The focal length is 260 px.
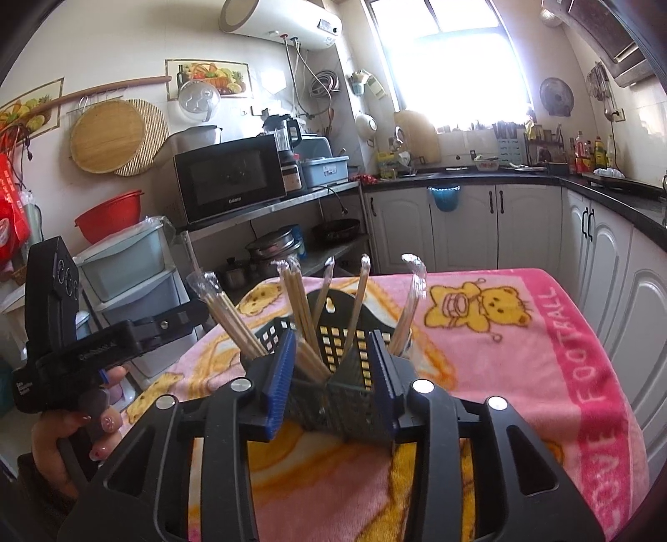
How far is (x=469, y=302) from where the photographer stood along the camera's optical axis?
0.446m

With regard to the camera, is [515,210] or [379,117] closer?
[515,210]

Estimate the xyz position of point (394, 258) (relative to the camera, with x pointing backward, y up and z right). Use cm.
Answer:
(-169.2, 10.5, 42.8)

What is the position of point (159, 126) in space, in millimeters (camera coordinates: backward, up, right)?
(-846, 693, -803)

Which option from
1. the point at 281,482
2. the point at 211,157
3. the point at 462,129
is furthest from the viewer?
the point at 462,129

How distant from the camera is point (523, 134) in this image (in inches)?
48.06

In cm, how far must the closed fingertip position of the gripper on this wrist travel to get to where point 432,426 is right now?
7.5

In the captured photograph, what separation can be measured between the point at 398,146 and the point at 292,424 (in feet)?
5.580

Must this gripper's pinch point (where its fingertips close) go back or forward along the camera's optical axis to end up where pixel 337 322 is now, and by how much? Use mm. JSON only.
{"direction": "forward", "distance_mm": 144}

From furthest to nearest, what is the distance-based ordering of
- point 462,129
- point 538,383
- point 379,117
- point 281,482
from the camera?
1. point 379,117
2. point 462,129
3. point 538,383
4. point 281,482

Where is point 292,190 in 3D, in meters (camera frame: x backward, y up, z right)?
(-1.150, 0.394, -0.181)

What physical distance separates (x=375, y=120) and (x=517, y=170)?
119.9 cm

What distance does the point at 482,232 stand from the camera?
49.78 inches

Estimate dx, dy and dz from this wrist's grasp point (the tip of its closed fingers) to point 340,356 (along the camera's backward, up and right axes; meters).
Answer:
(-0.163, -0.061, 0.010)

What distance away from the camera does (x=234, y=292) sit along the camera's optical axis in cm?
113.0

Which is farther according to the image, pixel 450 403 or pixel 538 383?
pixel 538 383

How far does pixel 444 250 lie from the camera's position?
4.779 ft

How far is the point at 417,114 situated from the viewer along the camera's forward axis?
1623 mm

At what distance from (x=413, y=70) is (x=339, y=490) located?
96.10 inches

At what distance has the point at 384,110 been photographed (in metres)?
1.749

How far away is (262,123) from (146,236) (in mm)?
1102

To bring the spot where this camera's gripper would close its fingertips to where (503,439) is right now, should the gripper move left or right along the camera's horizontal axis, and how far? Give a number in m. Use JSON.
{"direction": "right", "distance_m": 0.049}

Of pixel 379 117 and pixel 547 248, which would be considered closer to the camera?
pixel 547 248

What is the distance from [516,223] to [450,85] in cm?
125.6

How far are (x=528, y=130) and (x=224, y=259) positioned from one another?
6.917ft

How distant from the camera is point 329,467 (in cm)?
22.0

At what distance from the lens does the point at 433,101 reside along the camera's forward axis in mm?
1585
